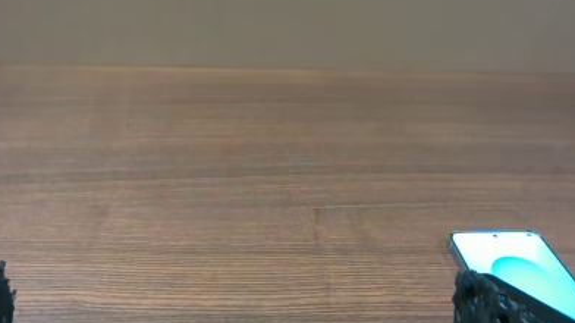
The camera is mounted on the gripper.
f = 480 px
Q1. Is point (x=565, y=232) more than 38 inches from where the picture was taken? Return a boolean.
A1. false

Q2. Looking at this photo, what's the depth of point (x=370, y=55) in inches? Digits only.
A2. 25.2

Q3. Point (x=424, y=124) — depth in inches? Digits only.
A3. 21.1

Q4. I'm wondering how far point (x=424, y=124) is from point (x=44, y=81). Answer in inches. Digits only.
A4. 17.8

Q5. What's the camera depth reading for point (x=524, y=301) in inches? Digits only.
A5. 3.3

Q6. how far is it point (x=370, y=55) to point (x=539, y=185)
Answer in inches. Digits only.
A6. 10.8

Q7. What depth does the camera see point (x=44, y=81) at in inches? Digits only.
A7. 21.9

